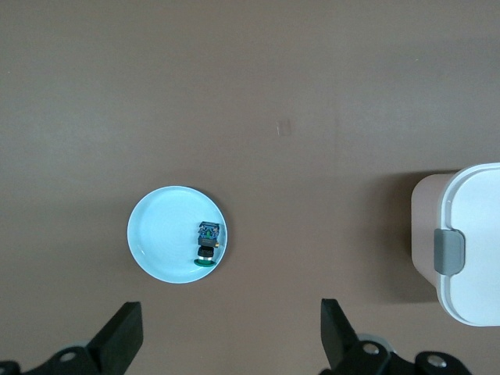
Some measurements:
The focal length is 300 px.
Prompt: Turned upside down by a half turn, would the image show the grey latch in its right half?
Response: no

Prompt: If you stood where the camera is, facing the same way, which way, right or left, would you turn your head to look straight at the light blue plate at <165, 234>?
Response: left

